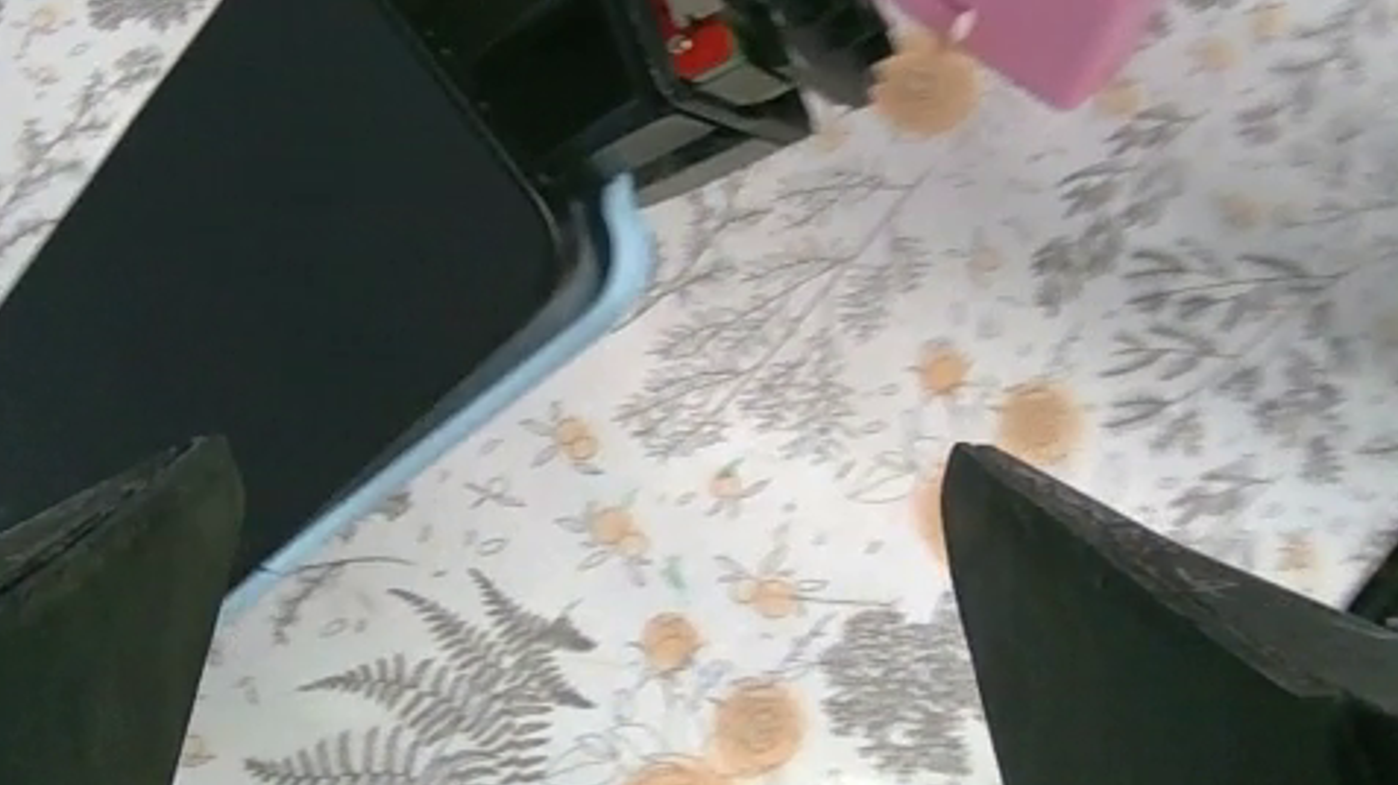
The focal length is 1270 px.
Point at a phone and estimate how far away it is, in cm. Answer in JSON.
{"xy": [315, 279], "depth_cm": 19.7}
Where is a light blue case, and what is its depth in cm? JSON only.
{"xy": [625, 229], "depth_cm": 19.8}
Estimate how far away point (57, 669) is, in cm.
10.8
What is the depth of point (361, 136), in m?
0.189
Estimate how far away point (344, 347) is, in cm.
19.6
